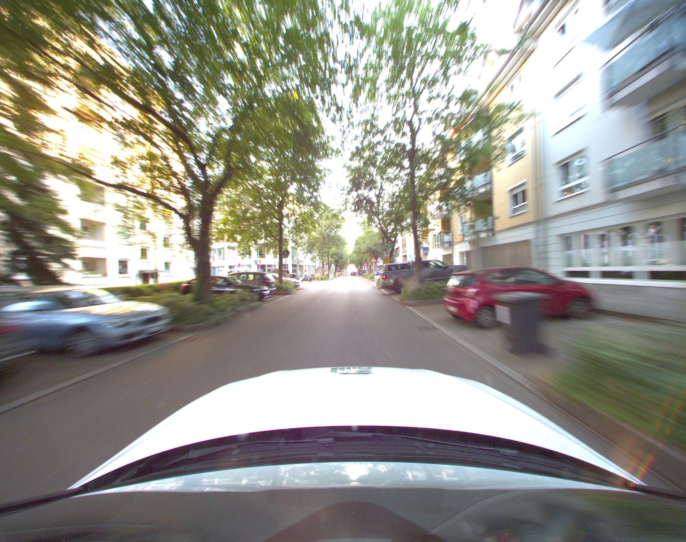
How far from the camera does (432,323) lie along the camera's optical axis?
7322 millimetres

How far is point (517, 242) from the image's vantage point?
14.1 metres

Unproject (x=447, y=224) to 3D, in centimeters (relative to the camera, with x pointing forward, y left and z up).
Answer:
(2530, -981, 439)

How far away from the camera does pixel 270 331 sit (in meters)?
6.84

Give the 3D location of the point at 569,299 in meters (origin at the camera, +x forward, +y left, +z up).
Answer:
(6.40, -5.54, -0.73)

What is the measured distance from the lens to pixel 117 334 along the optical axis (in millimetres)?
5330

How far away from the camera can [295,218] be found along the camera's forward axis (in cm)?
2225

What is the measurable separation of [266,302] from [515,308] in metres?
11.8

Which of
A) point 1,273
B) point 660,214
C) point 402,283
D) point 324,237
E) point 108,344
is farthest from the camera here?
point 324,237

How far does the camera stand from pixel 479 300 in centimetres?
637

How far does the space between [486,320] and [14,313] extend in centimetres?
883

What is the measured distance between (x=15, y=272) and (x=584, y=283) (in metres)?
19.9

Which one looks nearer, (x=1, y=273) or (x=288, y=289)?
(x=1, y=273)

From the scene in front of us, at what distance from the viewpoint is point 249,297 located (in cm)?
1148

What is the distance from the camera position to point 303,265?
60.1 meters

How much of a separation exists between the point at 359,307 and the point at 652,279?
42.5 ft

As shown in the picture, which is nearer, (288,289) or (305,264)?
(288,289)

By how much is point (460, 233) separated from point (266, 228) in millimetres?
15435

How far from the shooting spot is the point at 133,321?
5.59 metres

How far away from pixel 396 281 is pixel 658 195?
1115 centimetres

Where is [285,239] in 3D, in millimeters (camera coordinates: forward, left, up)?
(22330, 5426, 2542)

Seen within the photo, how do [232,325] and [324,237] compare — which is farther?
[324,237]

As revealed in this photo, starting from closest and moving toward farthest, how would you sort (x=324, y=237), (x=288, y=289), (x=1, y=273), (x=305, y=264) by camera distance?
(x=1, y=273) → (x=288, y=289) → (x=324, y=237) → (x=305, y=264)
